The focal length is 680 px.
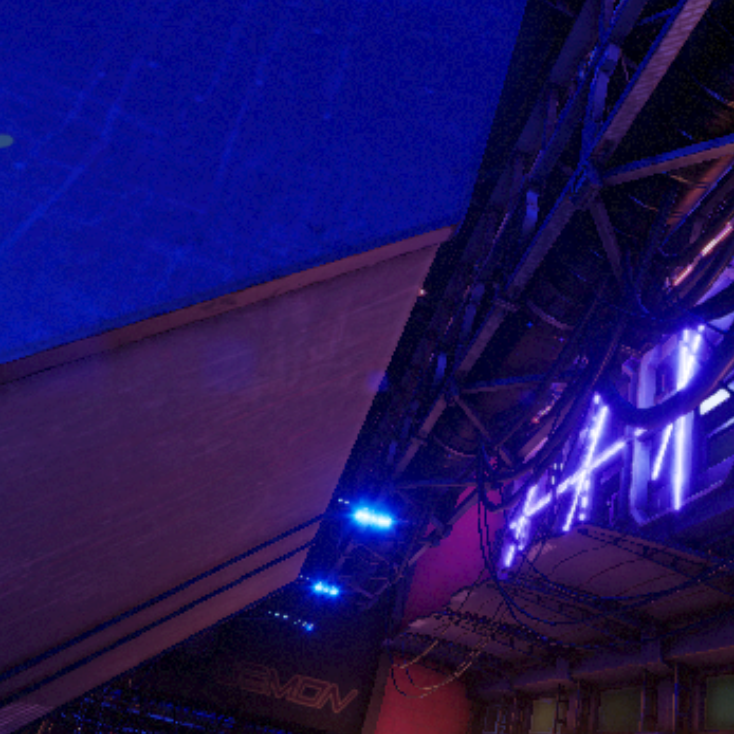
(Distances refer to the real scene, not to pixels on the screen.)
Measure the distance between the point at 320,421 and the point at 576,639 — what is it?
15959 millimetres

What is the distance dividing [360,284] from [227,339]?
801 millimetres

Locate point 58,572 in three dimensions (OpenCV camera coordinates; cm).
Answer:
(-236, 162, 564)

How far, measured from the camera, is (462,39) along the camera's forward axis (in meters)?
4.50

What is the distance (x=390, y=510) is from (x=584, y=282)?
1073 cm

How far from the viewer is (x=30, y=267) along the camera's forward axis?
316 centimetres

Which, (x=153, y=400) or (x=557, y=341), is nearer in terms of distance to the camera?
(x=153, y=400)

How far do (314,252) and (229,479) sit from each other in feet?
9.45

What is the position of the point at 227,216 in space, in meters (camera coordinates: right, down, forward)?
(-0.65, -0.73, 3.48)

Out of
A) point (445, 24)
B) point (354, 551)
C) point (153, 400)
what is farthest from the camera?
point (354, 551)

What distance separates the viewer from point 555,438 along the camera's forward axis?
8021 millimetres

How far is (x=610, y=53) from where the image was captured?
7.83 meters

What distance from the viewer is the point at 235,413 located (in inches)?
184

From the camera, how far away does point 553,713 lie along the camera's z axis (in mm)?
20808

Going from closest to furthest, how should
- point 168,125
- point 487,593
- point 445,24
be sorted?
point 168,125, point 445,24, point 487,593

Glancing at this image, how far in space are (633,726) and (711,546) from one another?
5111mm

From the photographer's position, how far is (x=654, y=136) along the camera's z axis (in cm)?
674

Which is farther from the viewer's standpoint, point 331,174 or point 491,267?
point 491,267

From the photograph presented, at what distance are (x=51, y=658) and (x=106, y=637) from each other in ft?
2.14

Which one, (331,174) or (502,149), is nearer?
(331,174)

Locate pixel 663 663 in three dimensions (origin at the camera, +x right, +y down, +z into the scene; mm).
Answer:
(6841, 6839, 14534)

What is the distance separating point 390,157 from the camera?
387 centimetres

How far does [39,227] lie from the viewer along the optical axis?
3.26m
